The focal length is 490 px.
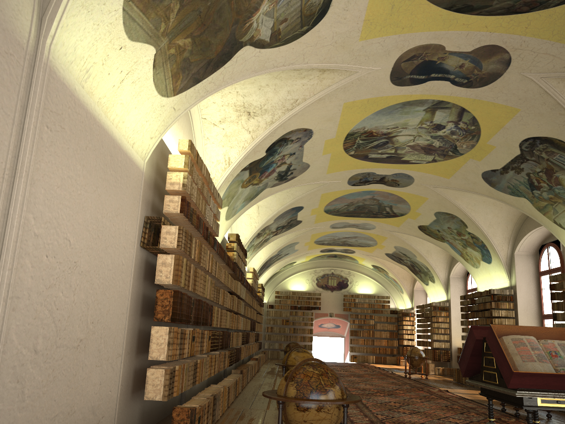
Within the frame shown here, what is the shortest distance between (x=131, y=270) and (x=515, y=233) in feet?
54.5

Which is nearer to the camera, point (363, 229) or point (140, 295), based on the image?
point (140, 295)

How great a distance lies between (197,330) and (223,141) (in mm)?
4591

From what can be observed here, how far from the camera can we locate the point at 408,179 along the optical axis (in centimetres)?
1789

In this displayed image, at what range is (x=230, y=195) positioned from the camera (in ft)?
43.9

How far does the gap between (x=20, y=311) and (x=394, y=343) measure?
3356 centimetres

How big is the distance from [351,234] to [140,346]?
21221 millimetres

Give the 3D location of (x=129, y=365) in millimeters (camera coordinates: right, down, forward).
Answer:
(-2321, 2181, 7415)

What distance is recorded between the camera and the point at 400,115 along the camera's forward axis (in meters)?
12.9

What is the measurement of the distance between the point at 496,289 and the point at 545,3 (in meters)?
14.7

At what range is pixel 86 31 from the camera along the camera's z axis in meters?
4.90

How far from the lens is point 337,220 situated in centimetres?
2453

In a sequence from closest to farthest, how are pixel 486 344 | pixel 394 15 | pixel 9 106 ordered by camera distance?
pixel 9 106, pixel 486 344, pixel 394 15

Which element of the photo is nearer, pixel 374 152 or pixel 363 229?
pixel 374 152

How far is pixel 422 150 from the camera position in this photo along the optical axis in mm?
15178

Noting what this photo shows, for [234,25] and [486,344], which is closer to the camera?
[486,344]

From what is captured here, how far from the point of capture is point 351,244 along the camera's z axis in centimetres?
3093

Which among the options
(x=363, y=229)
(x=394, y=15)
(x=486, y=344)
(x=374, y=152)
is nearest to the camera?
(x=486, y=344)

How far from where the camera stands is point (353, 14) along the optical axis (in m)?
8.40

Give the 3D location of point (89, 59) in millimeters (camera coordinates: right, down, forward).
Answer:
(-2028, -1701, 5144)

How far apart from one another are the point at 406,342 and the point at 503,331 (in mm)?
29044

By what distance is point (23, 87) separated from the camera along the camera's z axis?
4204 millimetres

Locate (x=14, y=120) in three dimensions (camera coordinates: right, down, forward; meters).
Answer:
(-2.25, -0.85, 4.10)
